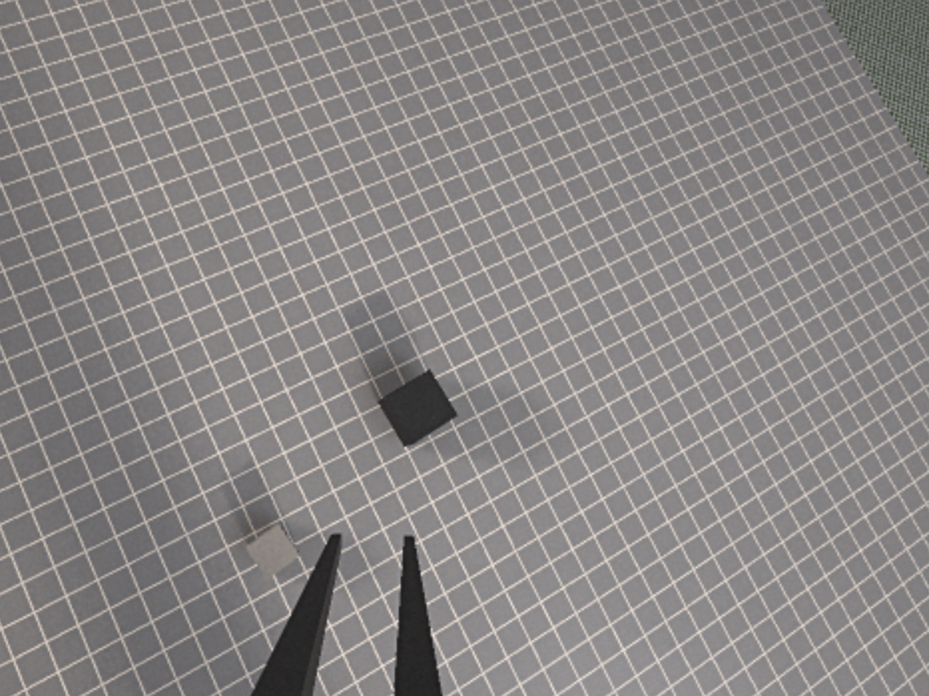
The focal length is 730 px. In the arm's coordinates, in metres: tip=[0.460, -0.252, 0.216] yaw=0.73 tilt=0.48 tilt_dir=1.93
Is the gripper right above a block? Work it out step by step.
Block: at (272, 551)
Going straight down, the gripper lands at: (313, 500)
Gap right in the image: about -0.022 m
Gap up in the image: about -0.026 m
Image right, in the arm's axes = (cos(yaw), sin(yaw)) = (cos(0.73), sin(0.73)) = (0.745, 0.667)
Image up, in the arm's axes = (-sin(yaw), cos(yaw)) = (-0.667, 0.745)
Move = gap right * image right + gap up * image up = -0.022 * (0.745, 0.667) + (-0.026) * (-0.667, 0.745) = (0.001, -0.034) m
Goal = tip + move = (0.460, -0.252) + (0.001, -0.034) = (0.461, -0.286) m
Length of the move = sqrt(0.001^2 + (-0.034)^2) = 0.034 m
Lined up (within 0.02 m)? 0.034 >= 0.02, so no
